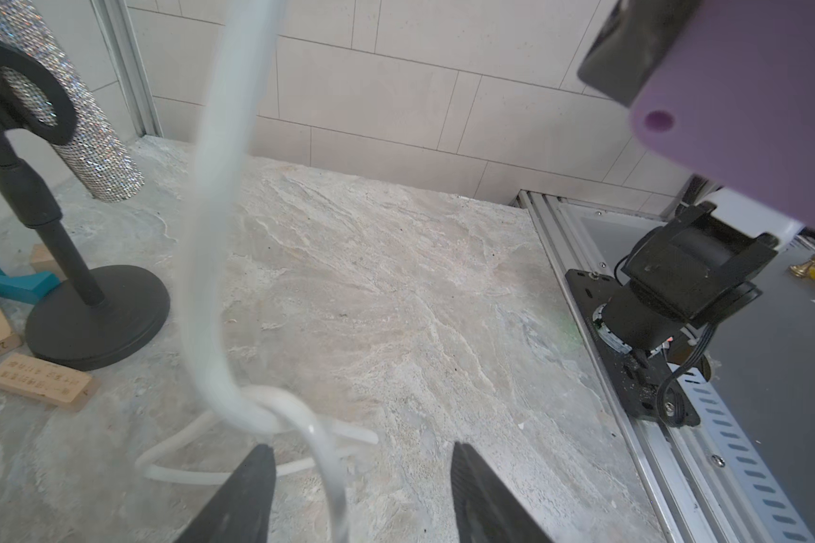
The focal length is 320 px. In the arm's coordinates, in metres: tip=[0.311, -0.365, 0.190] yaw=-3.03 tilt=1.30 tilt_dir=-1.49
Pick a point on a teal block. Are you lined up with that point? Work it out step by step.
Teal block: pixel (5, 278)
Where the gripper would land if lowered vertically: below the image
Gap right in the image ≈ -0.327 m
Gap up in the image ≈ 0.184 m
Image right, in the arm's axes = (cos(yaw), sin(yaw)) = (cos(-3.03), sin(-3.03)) = (-0.994, -0.111)
Image up, in the arm's axes = (-sin(yaw), cos(yaw)) = (0.111, -0.994)
Move = gap right × image right + gap up × image up = -0.327 × (-0.994, -0.111) + 0.184 × (0.111, -0.994) = (0.345, -0.147) m
New position = tip + move = (0.311, -0.365) + (0.345, -0.147) = (0.656, -0.512) m
Length of the move = √(0.345² + (-0.147)²) = 0.375 m
Lined up (within 0.02 m)? 0.375 ≥ 0.02, so no
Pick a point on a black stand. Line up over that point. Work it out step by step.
Black stand: pixel (95, 313)
Where the gripper would land if lowered vertically: below the image
Gap right in the image ≈ -0.238 m
Gap up in the image ≈ 0.159 m
Image right, in the arm's axes = (cos(yaw), sin(yaw)) = (cos(-3.03), sin(-3.03)) = (-0.994, -0.111)
Image up, in the arm's axes = (-sin(yaw), cos(yaw)) = (0.111, -0.994)
Move = gap right × image right + gap up × image up = -0.238 × (-0.994, -0.111) + 0.159 × (0.111, -0.994) = (0.254, -0.132) m
New position = tip + move = (0.311, -0.365) + (0.254, -0.132) = (0.565, -0.497) m
Length of the move = √(0.254² + (-0.132)²) = 0.286 m
Lined up to begin with (within 0.02 m)? 0.286 ≥ 0.02, so no
